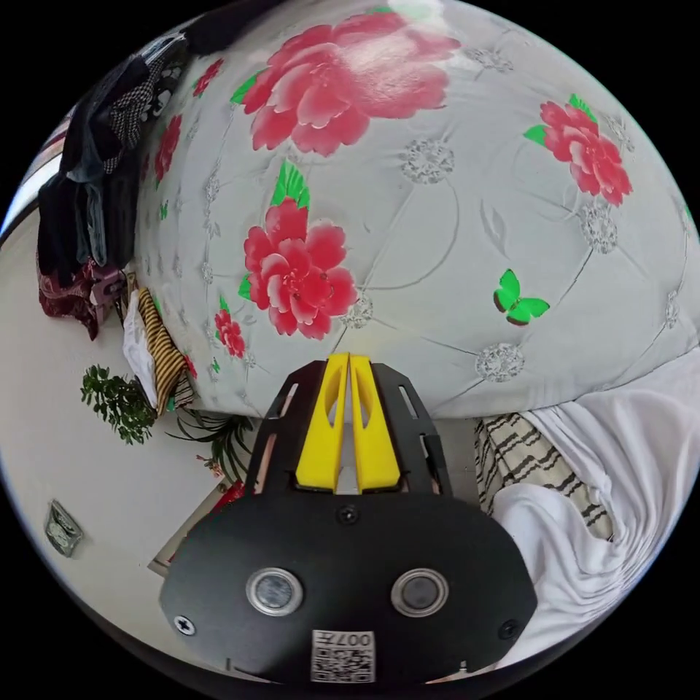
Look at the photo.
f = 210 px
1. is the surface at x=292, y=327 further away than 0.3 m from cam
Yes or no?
No.
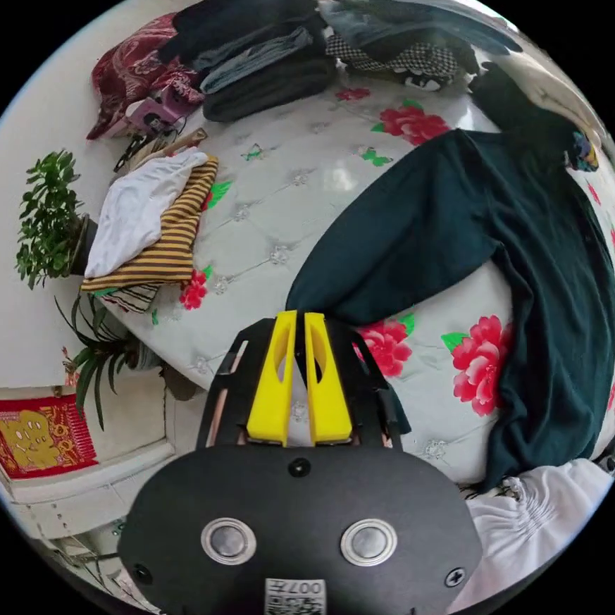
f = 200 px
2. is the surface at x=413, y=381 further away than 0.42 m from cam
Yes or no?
No.
